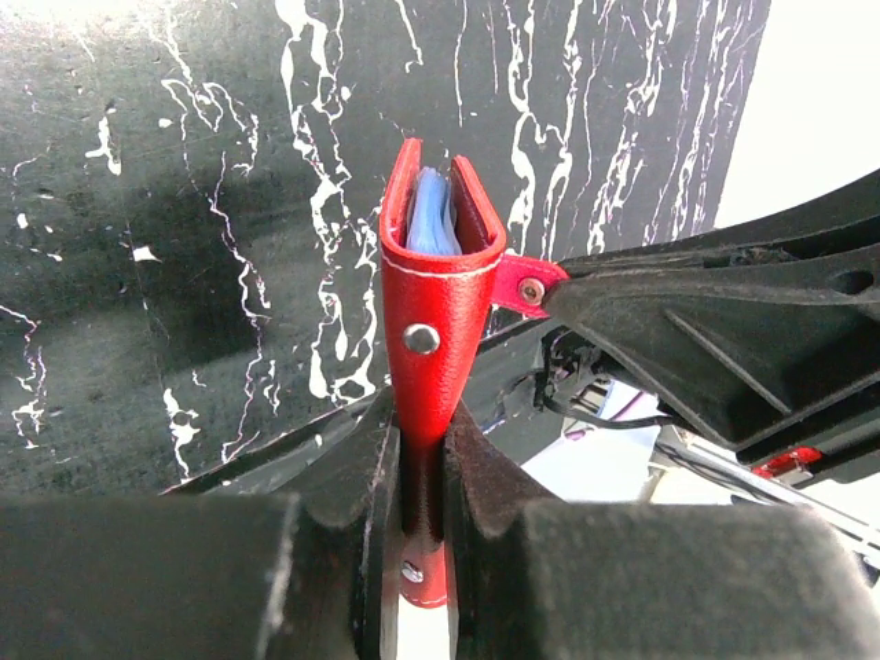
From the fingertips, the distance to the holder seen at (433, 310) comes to 5.9 centimetres.
